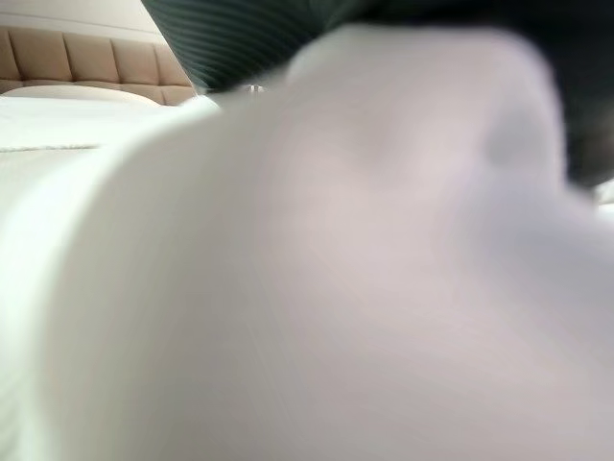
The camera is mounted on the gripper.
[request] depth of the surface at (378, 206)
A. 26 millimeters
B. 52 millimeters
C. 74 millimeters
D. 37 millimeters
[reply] B
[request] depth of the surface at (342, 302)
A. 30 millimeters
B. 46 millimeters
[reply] B
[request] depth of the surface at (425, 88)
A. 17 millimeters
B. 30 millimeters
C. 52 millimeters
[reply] C
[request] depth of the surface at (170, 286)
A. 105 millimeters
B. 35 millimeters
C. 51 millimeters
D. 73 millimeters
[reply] C
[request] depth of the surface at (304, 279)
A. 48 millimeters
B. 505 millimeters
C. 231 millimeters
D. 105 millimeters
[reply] A
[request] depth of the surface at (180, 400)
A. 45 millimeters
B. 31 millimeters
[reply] A
